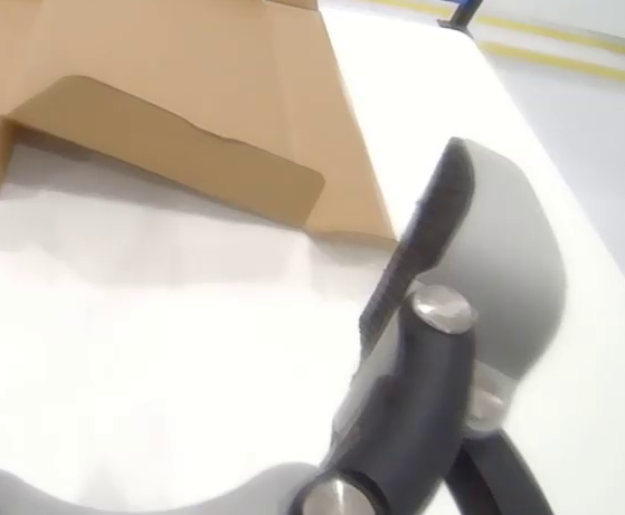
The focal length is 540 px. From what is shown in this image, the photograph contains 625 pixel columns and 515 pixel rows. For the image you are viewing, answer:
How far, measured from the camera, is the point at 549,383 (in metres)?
0.379

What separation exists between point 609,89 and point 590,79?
91mm

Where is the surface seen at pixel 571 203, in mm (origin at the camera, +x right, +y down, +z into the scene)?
(204, -45, 502)

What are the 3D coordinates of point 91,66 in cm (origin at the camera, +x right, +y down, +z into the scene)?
(-14.0, -12.1, 31.5)

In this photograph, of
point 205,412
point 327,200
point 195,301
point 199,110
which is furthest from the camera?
point 327,200

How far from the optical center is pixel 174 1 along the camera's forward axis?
43.1cm

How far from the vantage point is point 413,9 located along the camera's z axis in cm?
258.9

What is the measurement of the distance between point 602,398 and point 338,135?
0.781 ft

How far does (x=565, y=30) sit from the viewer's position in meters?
2.875

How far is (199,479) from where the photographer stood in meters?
0.264

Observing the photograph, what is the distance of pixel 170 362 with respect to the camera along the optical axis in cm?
28.8

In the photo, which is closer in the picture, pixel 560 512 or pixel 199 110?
pixel 560 512

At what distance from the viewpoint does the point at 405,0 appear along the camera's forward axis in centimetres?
255.3

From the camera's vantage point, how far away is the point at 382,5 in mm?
2523

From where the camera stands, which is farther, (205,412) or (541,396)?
(541,396)

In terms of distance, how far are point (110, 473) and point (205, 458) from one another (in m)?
0.046

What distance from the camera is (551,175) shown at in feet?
1.694

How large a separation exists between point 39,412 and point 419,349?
230 mm

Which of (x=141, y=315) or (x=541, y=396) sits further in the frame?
(x=541, y=396)

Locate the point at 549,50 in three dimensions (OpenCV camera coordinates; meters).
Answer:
(1.119, -0.986, 2.821)

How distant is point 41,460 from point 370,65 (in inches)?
17.64

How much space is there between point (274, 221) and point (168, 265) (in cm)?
8.4

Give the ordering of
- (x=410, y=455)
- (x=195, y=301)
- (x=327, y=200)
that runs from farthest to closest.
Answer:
(x=327, y=200), (x=195, y=301), (x=410, y=455)
